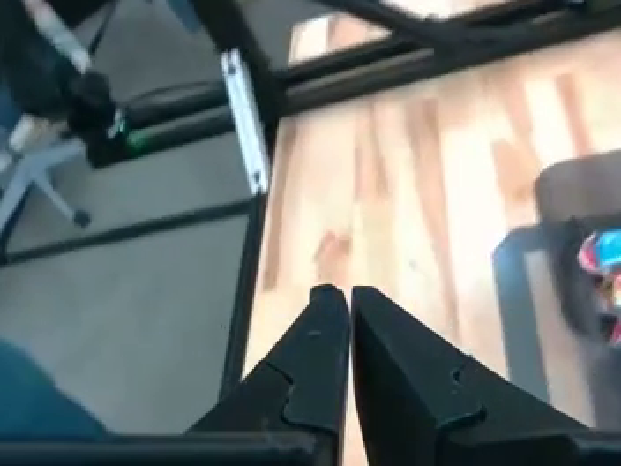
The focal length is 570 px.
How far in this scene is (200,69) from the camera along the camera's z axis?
7.881ft

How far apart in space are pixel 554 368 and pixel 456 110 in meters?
0.284

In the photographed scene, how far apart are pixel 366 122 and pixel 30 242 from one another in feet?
6.477

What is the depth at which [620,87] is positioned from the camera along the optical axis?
51.9cm

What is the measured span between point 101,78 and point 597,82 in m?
0.557

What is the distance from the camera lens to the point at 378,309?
0.093 m

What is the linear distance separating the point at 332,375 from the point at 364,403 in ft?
0.087

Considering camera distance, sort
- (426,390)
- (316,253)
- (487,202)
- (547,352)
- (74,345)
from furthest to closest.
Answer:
(74,345)
(316,253)
(487,202)
(547,352)
(426,390)

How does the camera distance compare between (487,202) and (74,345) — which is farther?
(74,345)

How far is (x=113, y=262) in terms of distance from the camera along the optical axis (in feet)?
6.422

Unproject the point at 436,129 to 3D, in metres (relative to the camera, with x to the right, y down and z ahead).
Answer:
(0.127, -0.104, 0.578)

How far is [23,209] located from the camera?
239.0 centimetres

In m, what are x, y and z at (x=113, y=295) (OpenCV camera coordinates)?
(-0.637, 0.202, 1.861)

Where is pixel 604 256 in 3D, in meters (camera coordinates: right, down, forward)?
(0.205, 0.016, 0.404)

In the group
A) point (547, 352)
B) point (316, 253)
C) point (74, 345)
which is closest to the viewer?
point (547, 352)

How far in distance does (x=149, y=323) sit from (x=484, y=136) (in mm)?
1392

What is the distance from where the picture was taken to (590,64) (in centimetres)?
54.8

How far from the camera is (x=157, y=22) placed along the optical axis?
9.401 ft

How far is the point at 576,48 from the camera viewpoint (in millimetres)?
567

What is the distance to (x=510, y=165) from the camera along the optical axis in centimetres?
51.7

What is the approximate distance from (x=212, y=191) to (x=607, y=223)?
164.9 cm

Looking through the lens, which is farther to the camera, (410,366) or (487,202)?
(487,202)

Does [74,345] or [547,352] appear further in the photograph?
[74,345]
